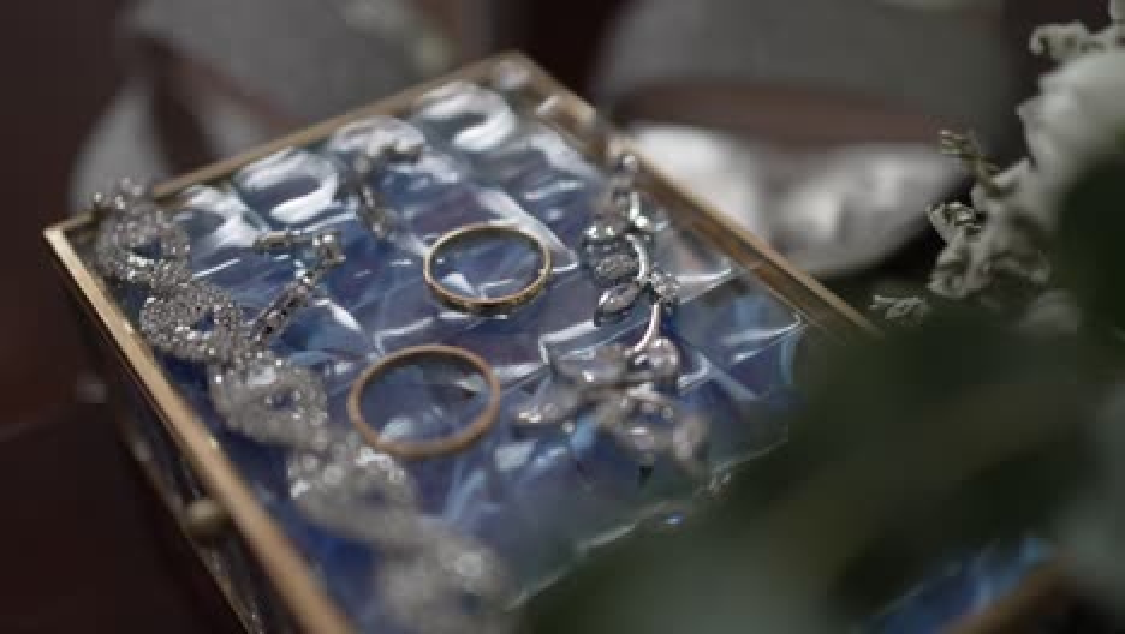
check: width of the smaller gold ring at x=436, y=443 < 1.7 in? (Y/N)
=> Y
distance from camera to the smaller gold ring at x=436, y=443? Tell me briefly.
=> Looks like 10.5 in.
